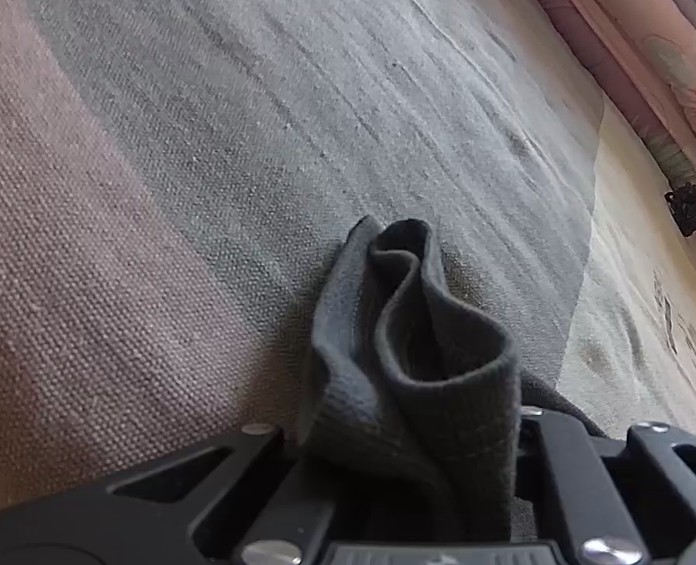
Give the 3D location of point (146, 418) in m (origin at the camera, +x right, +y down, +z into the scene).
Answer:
(-0.040, 0.026, 0.106)

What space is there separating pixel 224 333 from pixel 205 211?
3.3cm

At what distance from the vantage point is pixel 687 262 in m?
0.615

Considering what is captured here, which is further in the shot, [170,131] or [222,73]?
[222,73]

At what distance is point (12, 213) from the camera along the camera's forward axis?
0.103 metres

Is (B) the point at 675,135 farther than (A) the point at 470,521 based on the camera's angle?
Yes

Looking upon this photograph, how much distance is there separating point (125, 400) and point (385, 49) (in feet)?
0.704

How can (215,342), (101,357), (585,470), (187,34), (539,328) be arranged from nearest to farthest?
(585,470)
(101,357)
(215,342)
(187,34)
(539,328)

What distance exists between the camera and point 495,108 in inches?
12.76

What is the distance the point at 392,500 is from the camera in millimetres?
89

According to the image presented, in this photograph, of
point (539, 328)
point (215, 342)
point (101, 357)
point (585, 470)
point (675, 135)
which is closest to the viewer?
point (585, 470)

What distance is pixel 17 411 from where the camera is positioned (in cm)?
8.9

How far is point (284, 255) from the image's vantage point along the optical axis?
153 millimetres

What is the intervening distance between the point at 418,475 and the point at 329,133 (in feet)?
0.444

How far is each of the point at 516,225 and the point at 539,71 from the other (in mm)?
315

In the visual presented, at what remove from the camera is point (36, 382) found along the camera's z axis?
94 millimetres

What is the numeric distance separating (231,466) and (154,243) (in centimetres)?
6.1

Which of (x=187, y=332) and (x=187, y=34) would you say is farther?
(x=187, y=34)

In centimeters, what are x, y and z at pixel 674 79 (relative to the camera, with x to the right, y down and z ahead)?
(49.8, -31.5, 75.1)

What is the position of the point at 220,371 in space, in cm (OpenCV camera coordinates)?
(-2.8, 1.9, 12.3)

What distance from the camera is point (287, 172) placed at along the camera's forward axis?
16.9 centimetres

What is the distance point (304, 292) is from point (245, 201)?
29 millimetres

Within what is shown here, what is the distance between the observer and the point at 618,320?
0.296 metres
